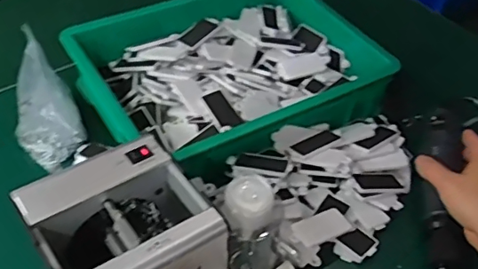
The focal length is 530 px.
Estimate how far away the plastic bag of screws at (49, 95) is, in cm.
62.4
